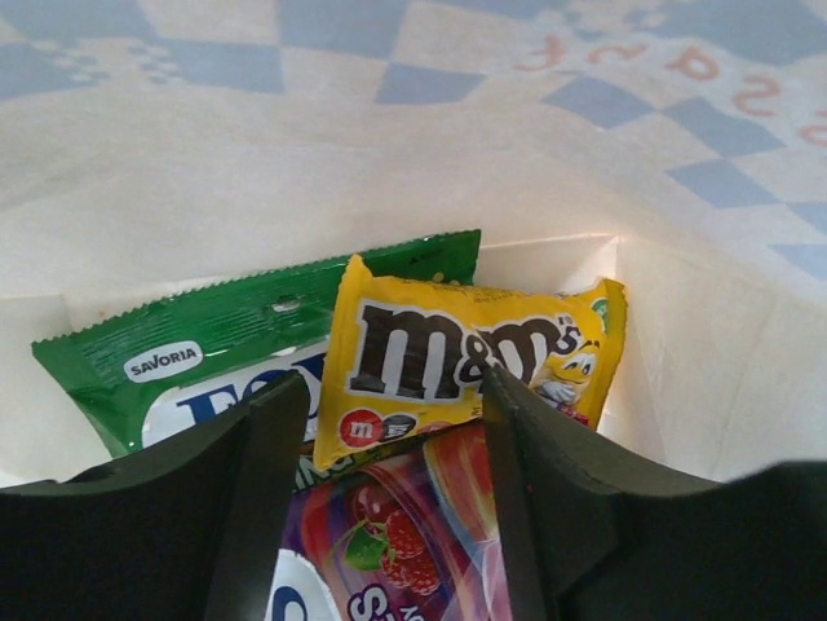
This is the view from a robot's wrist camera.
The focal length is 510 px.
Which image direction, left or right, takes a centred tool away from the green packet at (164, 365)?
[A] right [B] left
A
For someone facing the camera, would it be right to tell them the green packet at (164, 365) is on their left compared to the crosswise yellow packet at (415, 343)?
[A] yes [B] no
B
